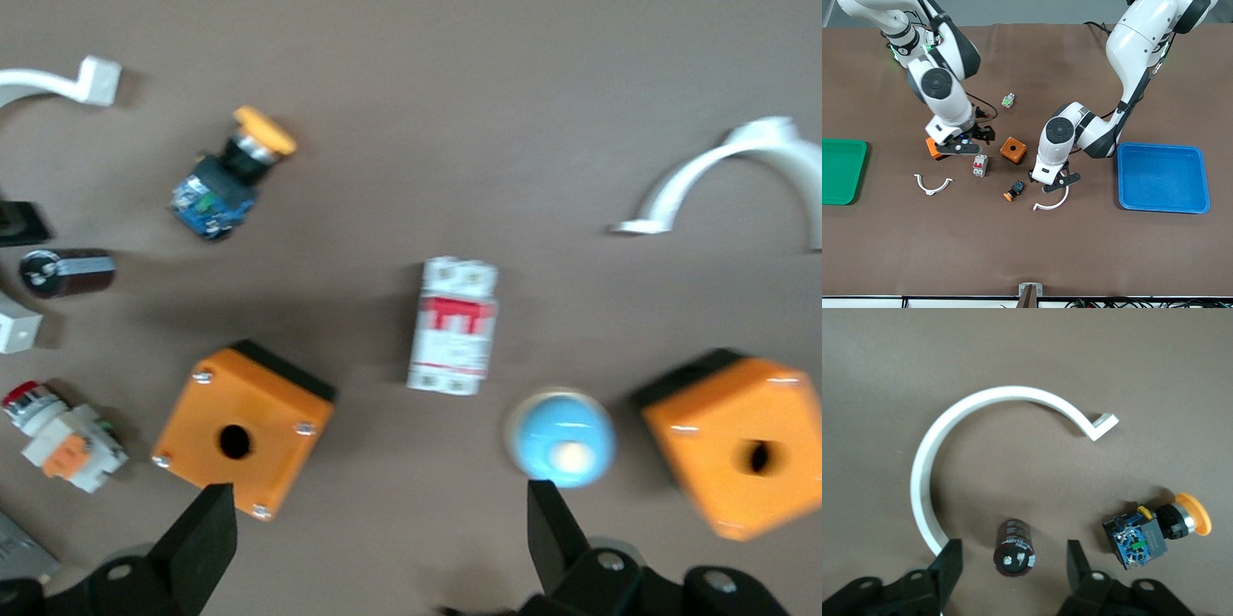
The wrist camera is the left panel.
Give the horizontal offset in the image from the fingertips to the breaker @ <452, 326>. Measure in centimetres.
3.2cm to the right
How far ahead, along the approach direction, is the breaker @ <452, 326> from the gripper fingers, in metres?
0.105m
